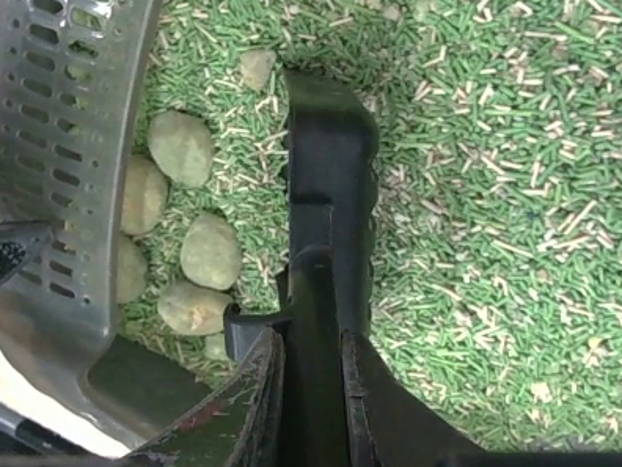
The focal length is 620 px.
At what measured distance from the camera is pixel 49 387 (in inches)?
10.66

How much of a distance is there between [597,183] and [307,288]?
109 mm

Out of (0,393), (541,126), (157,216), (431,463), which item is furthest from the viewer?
(0,393)

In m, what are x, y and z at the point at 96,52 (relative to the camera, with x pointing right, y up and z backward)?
(-0.076, 0.064, -0.222)

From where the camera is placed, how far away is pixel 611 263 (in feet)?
0.68

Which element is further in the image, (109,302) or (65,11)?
(109,302)

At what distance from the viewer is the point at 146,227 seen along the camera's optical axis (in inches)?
11.88

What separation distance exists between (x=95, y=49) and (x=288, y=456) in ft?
0.57

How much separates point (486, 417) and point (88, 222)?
0.620ft

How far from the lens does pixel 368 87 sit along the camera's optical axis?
0.22 meters

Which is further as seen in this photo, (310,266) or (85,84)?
(85,84)

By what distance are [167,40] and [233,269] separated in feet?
0.35

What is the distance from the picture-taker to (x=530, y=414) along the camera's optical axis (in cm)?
25.9

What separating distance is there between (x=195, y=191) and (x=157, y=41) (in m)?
0.07

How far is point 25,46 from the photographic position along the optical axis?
0.23 meters

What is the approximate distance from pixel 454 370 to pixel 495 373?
0.054 feet

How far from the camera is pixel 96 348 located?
26.7 centimetres

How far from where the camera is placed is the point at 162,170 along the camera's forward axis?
0.29 meters

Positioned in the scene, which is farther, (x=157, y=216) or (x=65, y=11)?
(x=157, y=216)

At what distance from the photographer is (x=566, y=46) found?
188mm

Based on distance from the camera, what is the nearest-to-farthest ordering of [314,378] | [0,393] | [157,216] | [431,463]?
[431,463]
[314,378]
[157,216]
[0,393]

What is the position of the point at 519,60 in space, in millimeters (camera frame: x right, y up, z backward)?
(65, 54, -192)

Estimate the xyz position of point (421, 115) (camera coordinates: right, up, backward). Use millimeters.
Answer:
(37, 40, -208)
